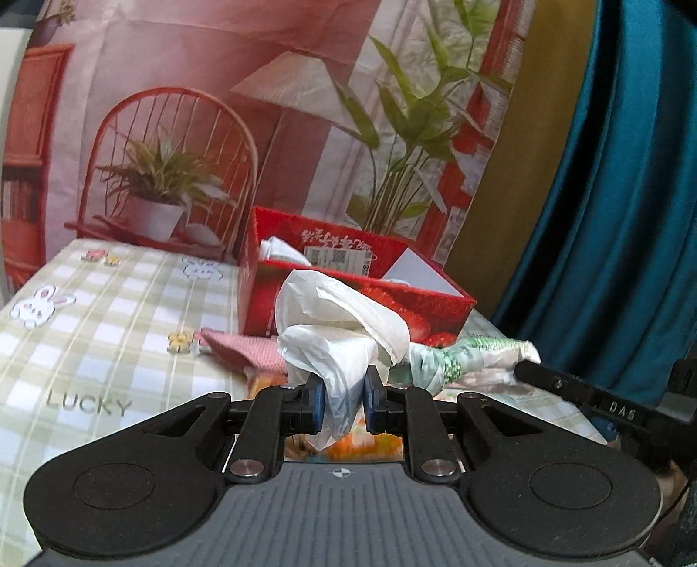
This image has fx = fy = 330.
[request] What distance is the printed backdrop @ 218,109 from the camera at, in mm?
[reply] 541 millimetres.
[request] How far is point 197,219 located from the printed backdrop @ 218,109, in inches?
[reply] 9.3 inches.
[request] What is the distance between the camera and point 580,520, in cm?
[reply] 3.6 centimetres.
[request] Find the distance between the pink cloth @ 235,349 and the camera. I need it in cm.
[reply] 33.1 centimetres.
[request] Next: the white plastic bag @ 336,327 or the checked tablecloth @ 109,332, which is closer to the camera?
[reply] The white plastic bag.
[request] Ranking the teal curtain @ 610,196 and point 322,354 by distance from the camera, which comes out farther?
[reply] The teal curtain @ 610,196.
